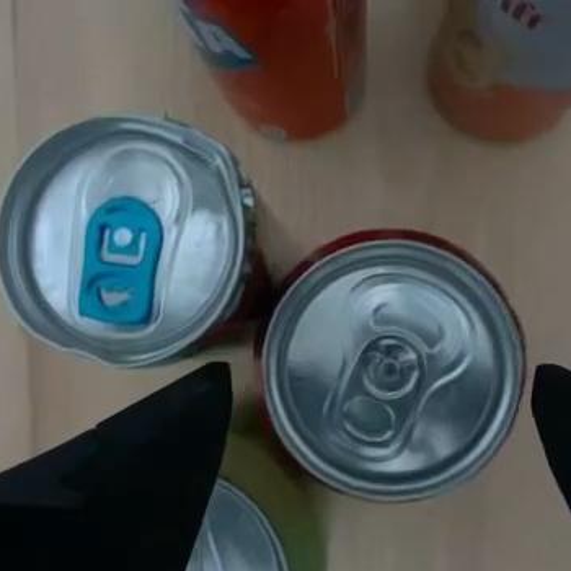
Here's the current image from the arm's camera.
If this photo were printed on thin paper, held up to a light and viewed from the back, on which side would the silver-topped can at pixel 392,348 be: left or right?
left
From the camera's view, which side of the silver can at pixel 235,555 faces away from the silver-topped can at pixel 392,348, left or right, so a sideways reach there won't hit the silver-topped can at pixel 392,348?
left
